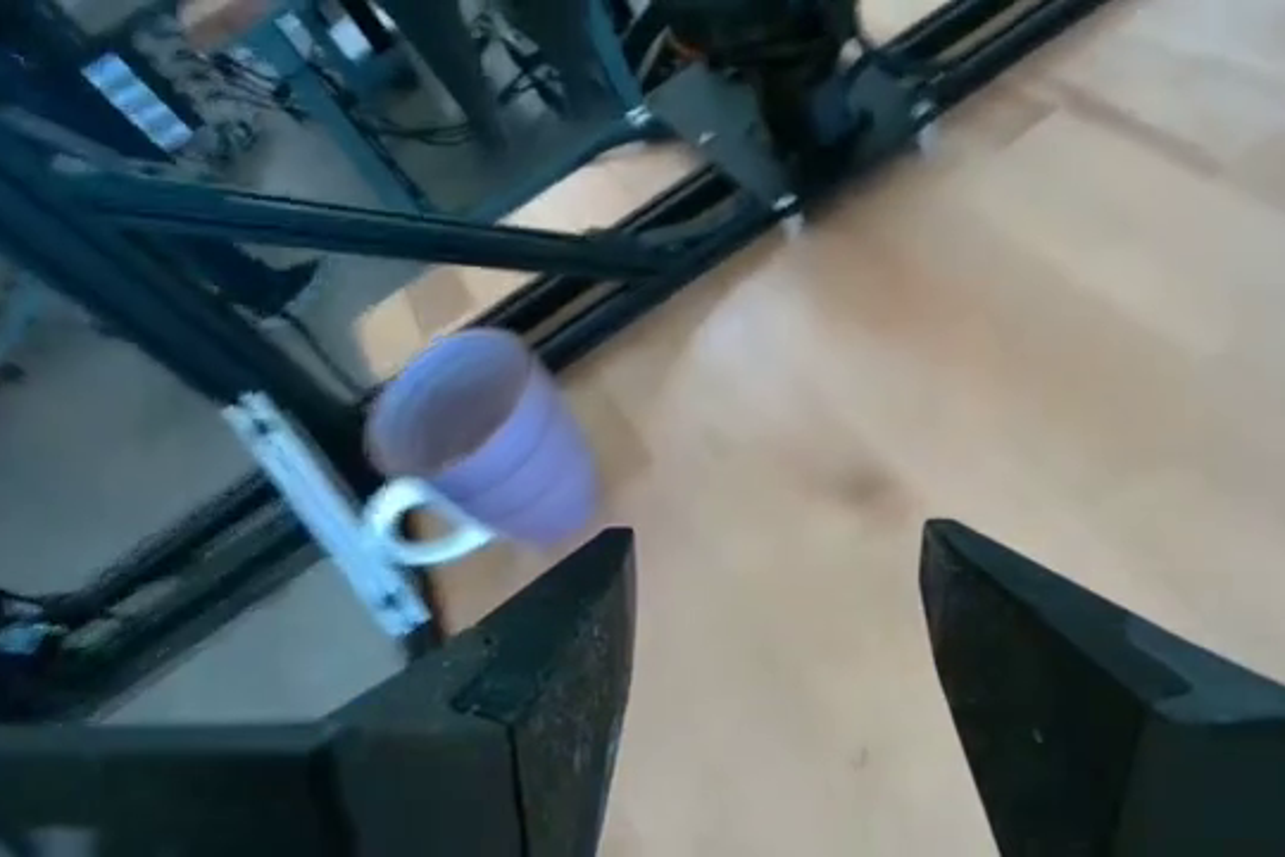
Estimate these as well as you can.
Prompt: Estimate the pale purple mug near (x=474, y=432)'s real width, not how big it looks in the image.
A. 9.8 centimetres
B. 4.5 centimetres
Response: A

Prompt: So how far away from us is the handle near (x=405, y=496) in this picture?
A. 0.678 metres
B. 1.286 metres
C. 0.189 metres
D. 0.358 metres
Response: D

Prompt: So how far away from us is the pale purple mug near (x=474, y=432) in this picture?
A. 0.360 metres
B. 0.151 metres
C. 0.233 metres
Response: A

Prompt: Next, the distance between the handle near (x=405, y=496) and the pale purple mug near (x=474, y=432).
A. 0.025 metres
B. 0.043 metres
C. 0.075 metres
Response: B

